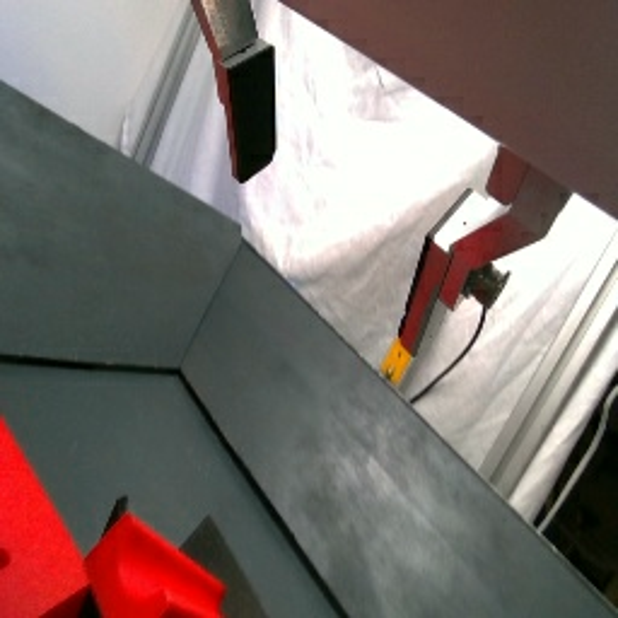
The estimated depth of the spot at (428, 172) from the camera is 61 cm.
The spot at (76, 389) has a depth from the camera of 38 cm.
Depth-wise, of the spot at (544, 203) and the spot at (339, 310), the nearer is the spot at (544, 203).
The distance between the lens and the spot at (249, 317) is 57 cm.
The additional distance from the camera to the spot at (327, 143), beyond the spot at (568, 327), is 23 cm.
